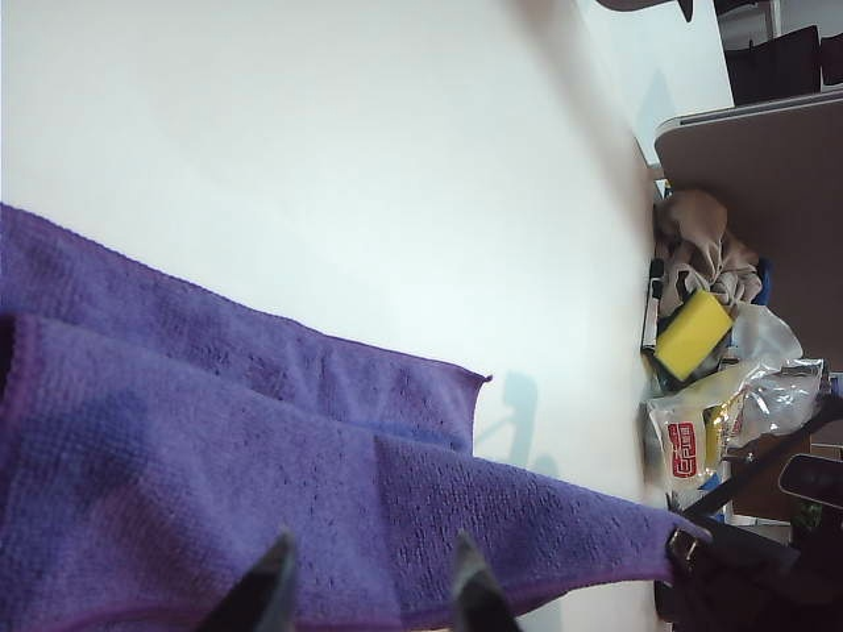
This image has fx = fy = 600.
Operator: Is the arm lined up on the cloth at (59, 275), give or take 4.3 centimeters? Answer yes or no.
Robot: No.
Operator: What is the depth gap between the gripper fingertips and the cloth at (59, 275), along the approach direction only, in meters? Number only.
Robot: 0.087
